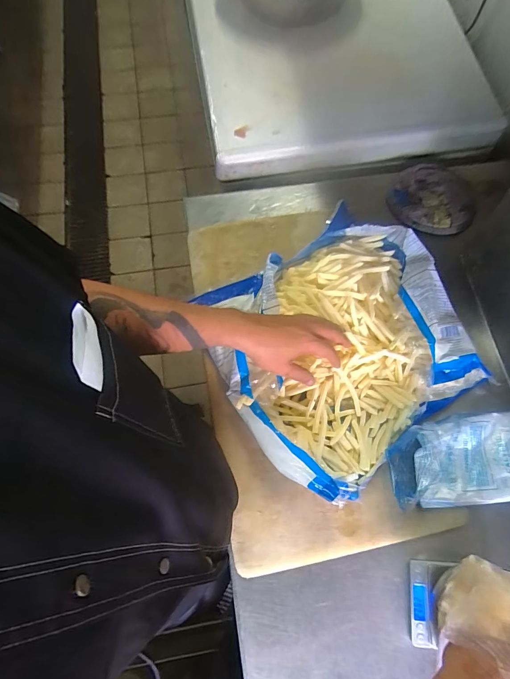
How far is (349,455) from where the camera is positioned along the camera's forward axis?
18.73 inches

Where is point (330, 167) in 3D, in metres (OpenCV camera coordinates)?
(0.182, -0.377, 0.838)

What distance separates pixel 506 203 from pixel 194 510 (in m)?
0.636

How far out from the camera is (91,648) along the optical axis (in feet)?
0.640

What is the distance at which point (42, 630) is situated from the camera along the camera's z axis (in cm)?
17.6

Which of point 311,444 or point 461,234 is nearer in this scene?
point 311,444

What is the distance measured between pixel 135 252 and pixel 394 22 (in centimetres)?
134.1

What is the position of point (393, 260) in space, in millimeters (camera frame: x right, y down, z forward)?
(252, -135, 617)

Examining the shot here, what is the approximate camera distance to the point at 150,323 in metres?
0.437

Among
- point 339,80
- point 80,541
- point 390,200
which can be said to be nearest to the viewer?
point 80,541

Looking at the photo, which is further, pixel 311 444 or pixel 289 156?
pixel 289 156

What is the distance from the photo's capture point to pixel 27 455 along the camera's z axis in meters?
0.202

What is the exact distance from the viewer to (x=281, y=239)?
68.0 centimetres

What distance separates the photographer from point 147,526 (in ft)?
0.874

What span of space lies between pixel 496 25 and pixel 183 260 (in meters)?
1.358

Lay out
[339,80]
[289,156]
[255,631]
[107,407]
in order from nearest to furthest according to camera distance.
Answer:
[107,407], [255,631], [289,156], [339,80]

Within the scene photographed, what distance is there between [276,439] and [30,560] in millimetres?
298

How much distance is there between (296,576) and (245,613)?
82 millimetres

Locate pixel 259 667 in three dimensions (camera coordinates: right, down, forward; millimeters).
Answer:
(5, 436, 394)

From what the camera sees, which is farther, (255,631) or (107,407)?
(255,631)

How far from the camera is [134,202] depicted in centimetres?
205.0

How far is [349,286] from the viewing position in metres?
0.563

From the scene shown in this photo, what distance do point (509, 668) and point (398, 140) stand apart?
0.890m
